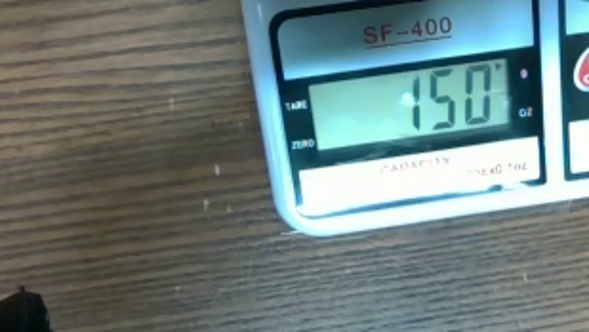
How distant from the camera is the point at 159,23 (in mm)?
174

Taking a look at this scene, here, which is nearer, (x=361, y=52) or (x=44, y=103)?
(x=361, y=52)

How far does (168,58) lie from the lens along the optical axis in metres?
0.176

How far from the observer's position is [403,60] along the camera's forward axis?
155mm

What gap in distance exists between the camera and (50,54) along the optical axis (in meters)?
0.177

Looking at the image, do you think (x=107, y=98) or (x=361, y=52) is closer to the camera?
(x=361, y=52)

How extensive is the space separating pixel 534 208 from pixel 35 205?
0.146m

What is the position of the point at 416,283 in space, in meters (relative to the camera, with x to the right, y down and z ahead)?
(0.037, 0.035, 0.189)

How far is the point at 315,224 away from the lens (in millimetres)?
171

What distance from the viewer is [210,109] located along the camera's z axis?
0.179 meters

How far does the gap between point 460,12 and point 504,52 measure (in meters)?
0.016

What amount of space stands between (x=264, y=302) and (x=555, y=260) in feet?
0.295

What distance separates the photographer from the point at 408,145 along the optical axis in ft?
0.534

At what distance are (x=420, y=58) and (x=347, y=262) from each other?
0.067 meters

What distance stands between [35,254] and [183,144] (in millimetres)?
55

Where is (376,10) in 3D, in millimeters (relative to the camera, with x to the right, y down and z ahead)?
(21, -39, 151)

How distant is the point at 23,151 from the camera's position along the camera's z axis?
18.3 centimetres

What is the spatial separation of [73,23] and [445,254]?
12.6 centimetres

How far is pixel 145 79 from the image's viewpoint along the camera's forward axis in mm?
177

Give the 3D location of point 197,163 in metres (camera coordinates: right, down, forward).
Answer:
(-0.027, -0.001, 0.182)

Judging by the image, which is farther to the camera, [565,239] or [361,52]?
[565,239]
